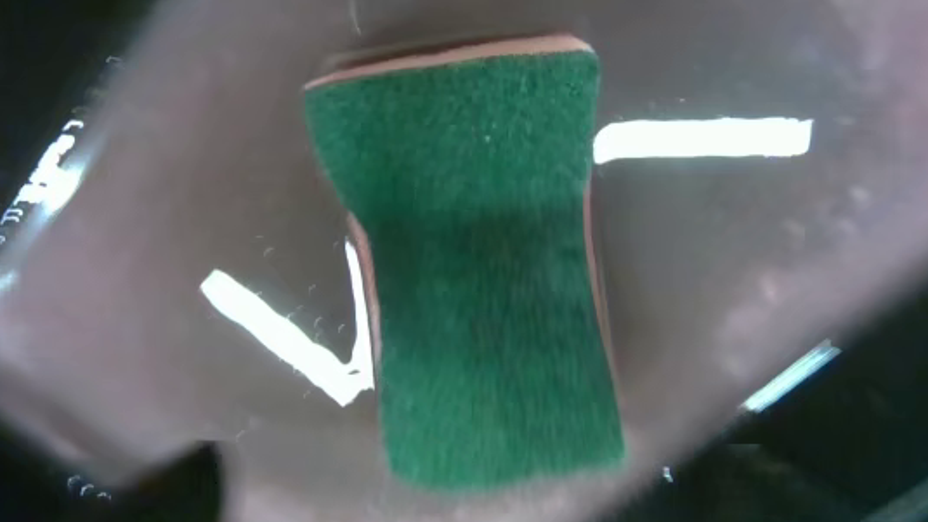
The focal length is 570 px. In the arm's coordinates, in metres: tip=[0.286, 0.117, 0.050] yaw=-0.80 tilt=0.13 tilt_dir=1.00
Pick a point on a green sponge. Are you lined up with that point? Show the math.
Green sponge: at (476, 271)
Spot straight below the gripper: (472, 397)
Offset right in the image ~ 0.000 m
Offset up in the image ~ 0.028 m
Image right, in the arm's axes = (cos(yaw), sin(yaw)) = (cos(-0.80), sin(-0.80)) = (0.697, -0.717)
Image up, in the arm's axes = (-sin(yaw), cos(yaw)) = (0.717, 0.697)
Move = offset right * image right + offset up * image up = 0.000 * (0.697, -0.717) + 0.028 * (0.717, 0.697) = (0.020, 0.020) m
New position = tip + move = (0.286, 0.117) + (0.020, 0.020) = (0.306, 0.137) m
Distance to move = sqrt(0.020**2 + 0.020**2) = 0.028 m
Lined up (within 0.02 m)? 0.028 >= 0.02, so no
